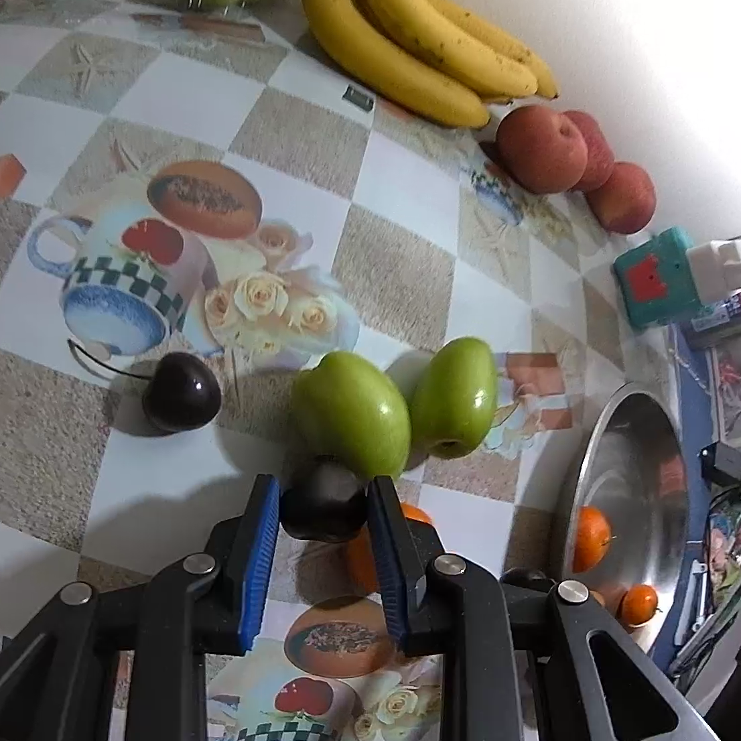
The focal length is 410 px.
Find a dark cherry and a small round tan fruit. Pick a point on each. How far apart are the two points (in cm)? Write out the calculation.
Dark cherry: at (183, 397), depth ~ 13.0 cm
Small round tan fruit: at (540, 146), depth ~ 22.7 cm
Gap in the image plane ~ 26.4 cm
Depth gap = 22.7 - 13.0 = 9.7 cm
Distance = sqrt(gap in the image plane**2 + depth gap**2) = sqrt(26.4**2 + 9.7**2) = 28.1 cm
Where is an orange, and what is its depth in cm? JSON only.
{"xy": [592, 527], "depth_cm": 18.0}
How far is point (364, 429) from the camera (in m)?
0.134
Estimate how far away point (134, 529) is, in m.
0.129
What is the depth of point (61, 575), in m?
0.114
